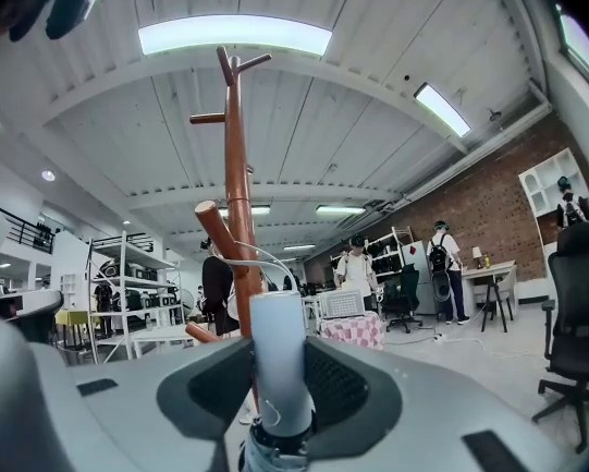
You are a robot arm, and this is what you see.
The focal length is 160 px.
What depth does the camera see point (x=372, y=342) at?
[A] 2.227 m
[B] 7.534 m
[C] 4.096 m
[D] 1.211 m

[D]

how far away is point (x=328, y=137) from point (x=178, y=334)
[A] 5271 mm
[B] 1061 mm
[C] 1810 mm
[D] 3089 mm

[D]

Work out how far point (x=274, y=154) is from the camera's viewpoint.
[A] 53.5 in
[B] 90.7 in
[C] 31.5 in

[B]

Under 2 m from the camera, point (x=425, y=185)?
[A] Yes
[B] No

[B]

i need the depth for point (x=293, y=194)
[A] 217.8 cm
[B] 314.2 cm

[B]

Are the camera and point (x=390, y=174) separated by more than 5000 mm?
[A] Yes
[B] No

[B]

